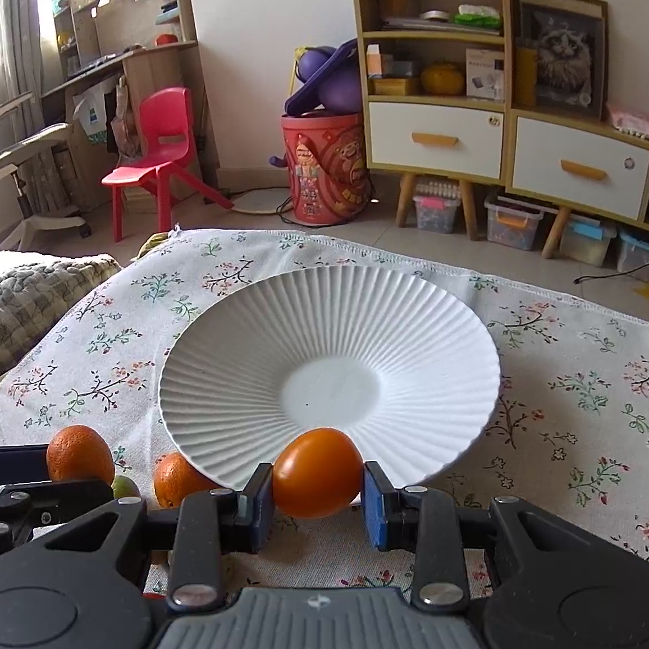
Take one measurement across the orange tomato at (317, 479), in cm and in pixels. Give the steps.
True span ≈ 2.9 cm
Edge pixels: (317, 429), (317, 517)
Span in pixels = 517 - 429 = 88 px
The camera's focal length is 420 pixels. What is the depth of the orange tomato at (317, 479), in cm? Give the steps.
Depth = focal length × true span / span in pixels = 420 × 2.9 / 88 = 13.8 cm
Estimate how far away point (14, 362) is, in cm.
37.5
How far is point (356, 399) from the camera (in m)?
0.272
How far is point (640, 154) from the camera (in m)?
0.667
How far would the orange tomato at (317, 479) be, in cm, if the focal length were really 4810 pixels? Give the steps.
Depth = focal length × true span / span in pixels = 4810 × 2.9 / 88 = 158.5 cm
